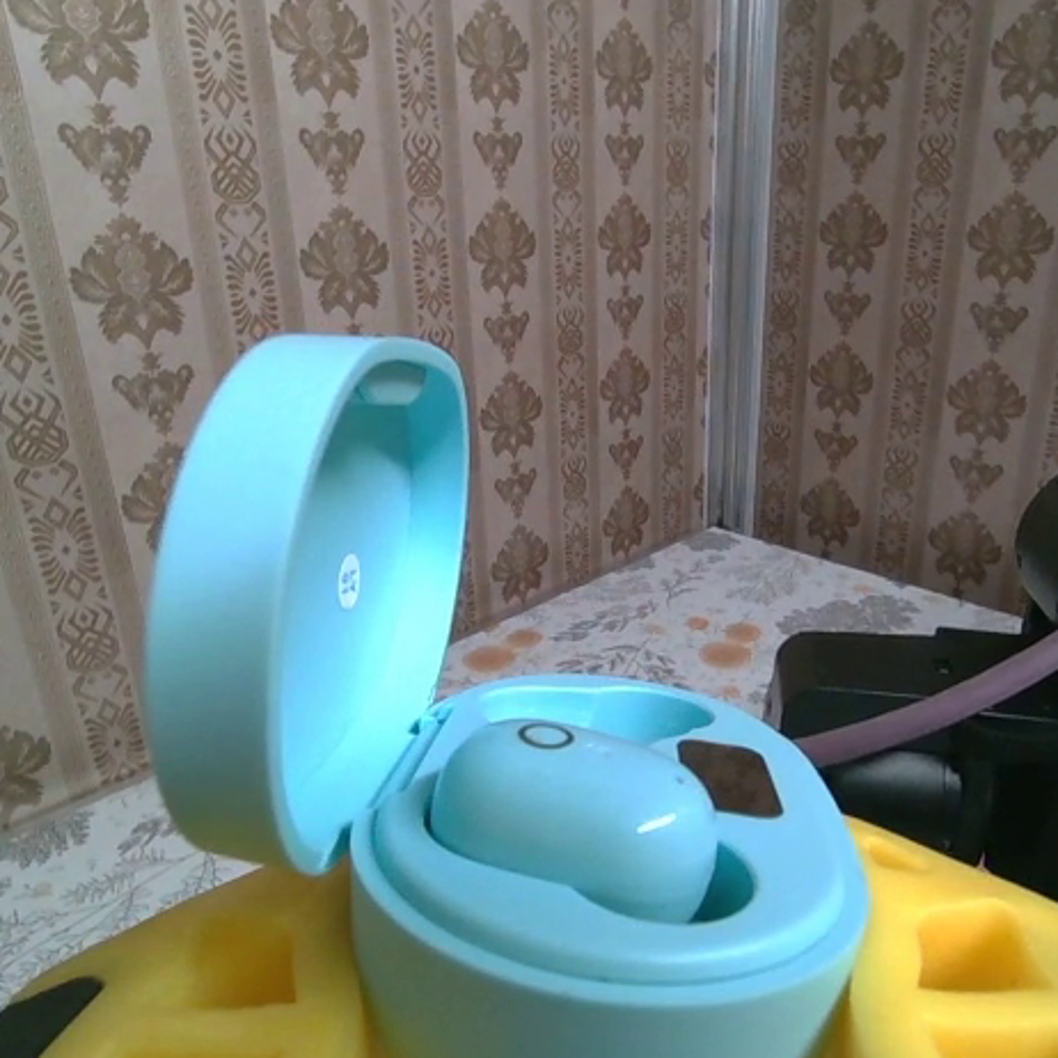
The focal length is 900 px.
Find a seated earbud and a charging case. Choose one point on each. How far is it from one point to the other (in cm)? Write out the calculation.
Seated earbud: at (591, 811), depth ≈ 5.8 cm
Charging case: at (511, 949), depth ≈ 5.3 cm
Gap across the image ≈ 0.8 cm
Depth gap = 5.8 - 5.3 = 0.5 cm
Straight-line distance = √(gap across the image² + depth gap²) = √(0.8² + 0.5²) = 0.9 cm
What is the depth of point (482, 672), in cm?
67.4
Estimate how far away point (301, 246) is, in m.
0.59
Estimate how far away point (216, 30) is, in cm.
51.7
